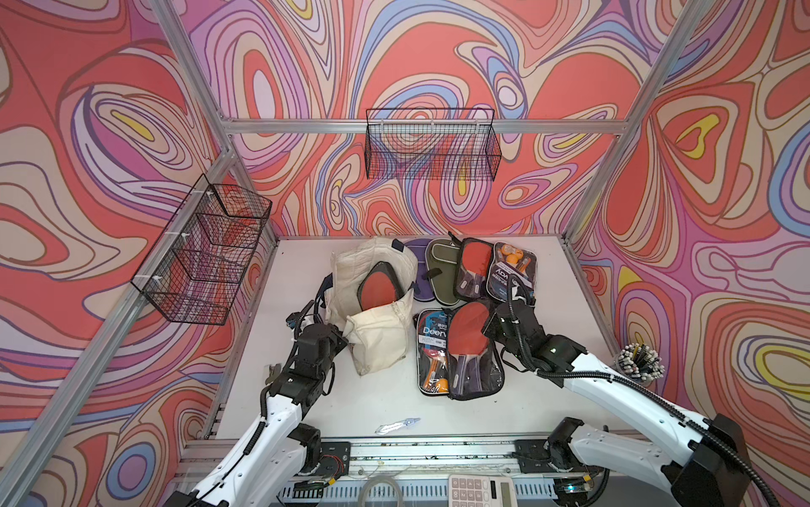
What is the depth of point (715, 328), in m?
0.668
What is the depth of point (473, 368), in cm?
79.6
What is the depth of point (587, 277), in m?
1.161
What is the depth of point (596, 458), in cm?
59.3
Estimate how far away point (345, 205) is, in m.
1.154
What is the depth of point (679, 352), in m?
0.762
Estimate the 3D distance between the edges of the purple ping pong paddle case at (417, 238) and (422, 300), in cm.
26.8
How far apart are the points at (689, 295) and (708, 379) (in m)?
0.188
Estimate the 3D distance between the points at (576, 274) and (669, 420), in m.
0.768
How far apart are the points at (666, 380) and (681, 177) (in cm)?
51.4
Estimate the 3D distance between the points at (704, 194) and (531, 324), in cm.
52.1
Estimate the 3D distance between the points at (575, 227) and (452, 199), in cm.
50.2
